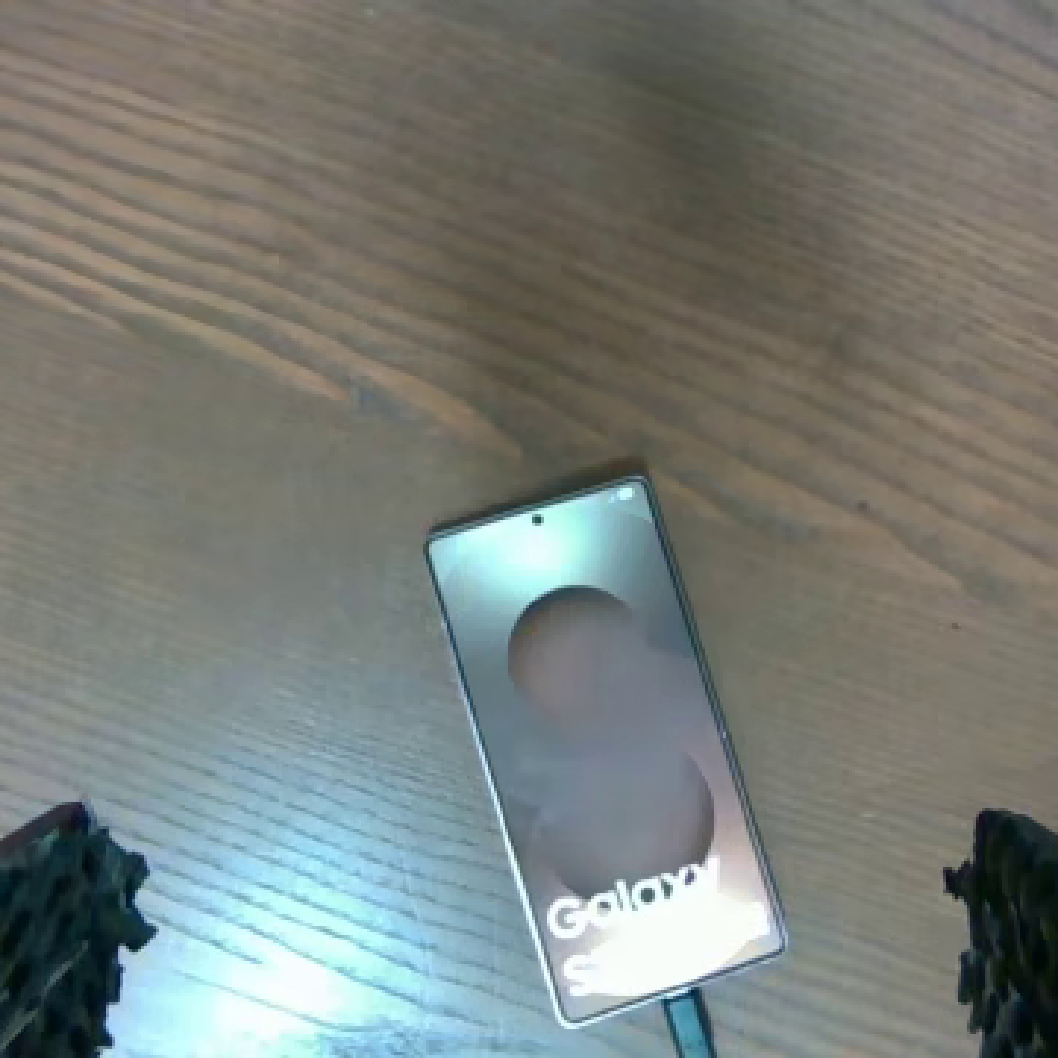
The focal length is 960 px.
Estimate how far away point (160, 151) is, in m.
0.325
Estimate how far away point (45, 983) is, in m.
0.080
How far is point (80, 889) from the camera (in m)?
0.085
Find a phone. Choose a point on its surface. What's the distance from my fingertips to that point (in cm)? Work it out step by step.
Where the fingertips would meet: pixel (559, 867), depth: about 9.5 cm
Phone: pixel (598, 721), depth: about 31.1 cm
Ahead = object depth - fingertip depth = 31.1 - 9.5 = 21.6 cm
Right of the fingertips: about 1.0 cm
Down from the fingertips: about 2.9 cm
Straight-line distance = sqrt(ahead^2 + right^2 + down^2) = sqrt(21.6^2 + 1.0^2 + 2.9^2) = 21.8 cm
